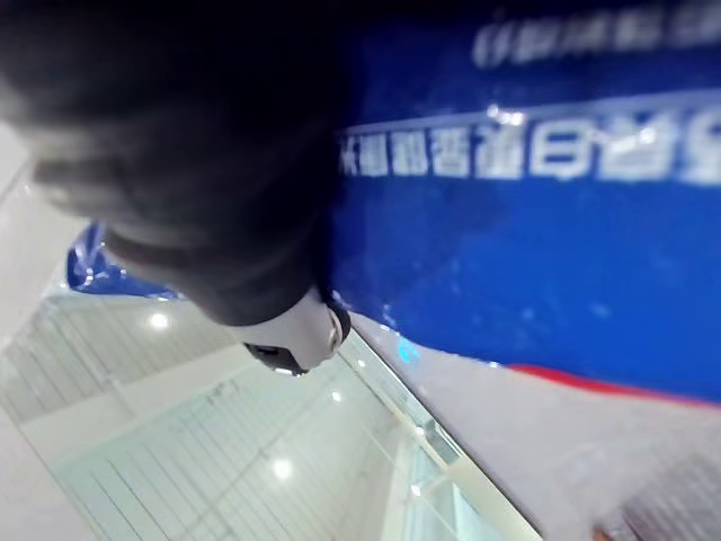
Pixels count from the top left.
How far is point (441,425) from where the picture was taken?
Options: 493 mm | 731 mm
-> 493 mm
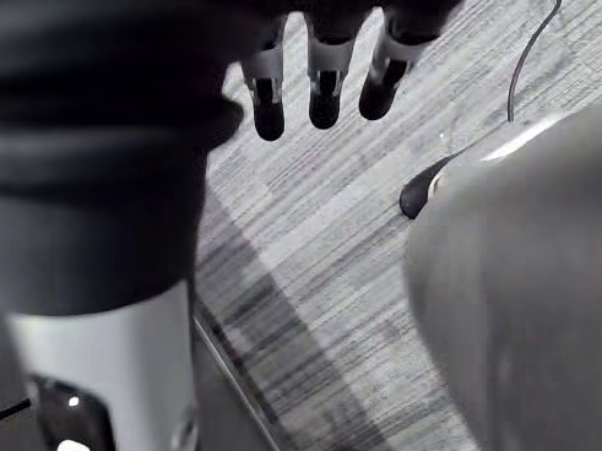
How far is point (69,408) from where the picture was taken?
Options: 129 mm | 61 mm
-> 61 mm
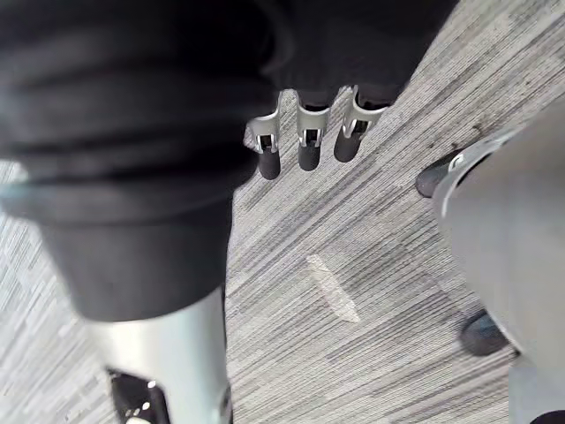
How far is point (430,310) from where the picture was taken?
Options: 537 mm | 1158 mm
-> 537 mm
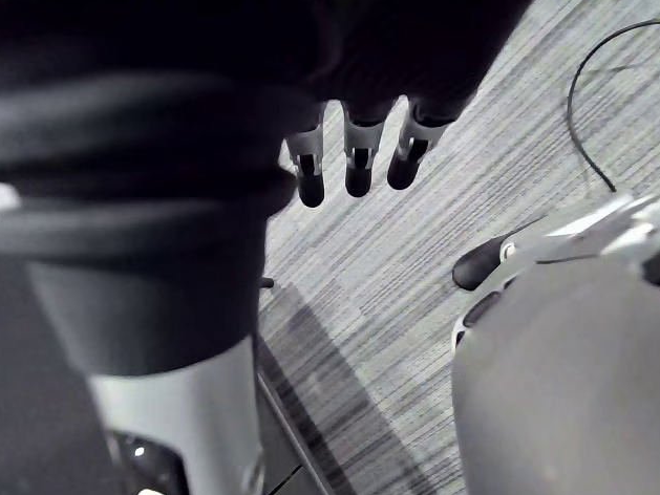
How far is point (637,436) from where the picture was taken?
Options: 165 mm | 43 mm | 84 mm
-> 84 mm
